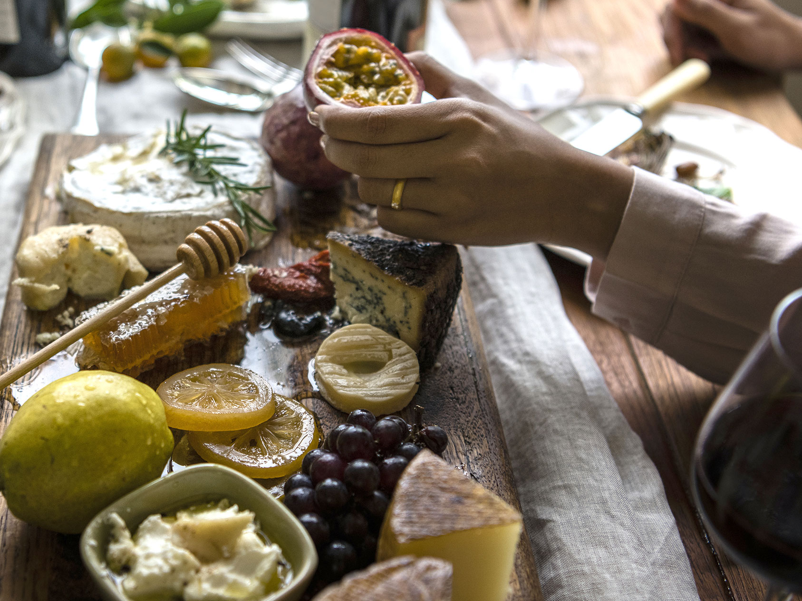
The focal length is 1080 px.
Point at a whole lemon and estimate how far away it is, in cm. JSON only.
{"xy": [81, 449], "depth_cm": 42.5}
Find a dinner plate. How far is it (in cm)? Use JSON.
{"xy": [723, 154], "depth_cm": 72.5}
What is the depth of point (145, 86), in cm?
82.8
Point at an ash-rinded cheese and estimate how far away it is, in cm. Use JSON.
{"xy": [160, 193], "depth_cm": 62.0}
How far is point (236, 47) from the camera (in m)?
0.847
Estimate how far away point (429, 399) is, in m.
0.529
